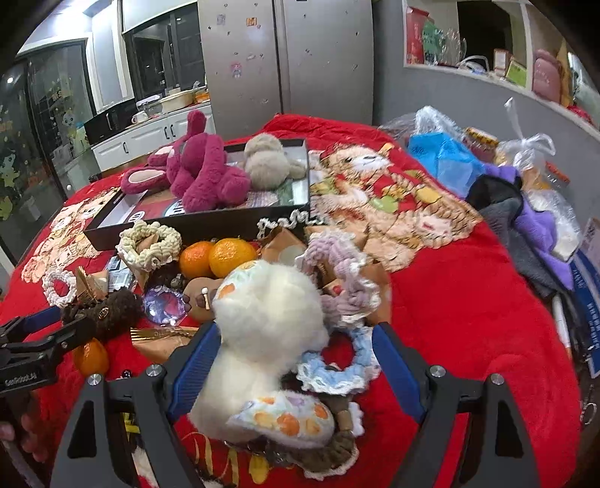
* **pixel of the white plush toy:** (270,327)
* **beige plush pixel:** (268,161)
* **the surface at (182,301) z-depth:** 177 mm
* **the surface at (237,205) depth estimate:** 260 mm
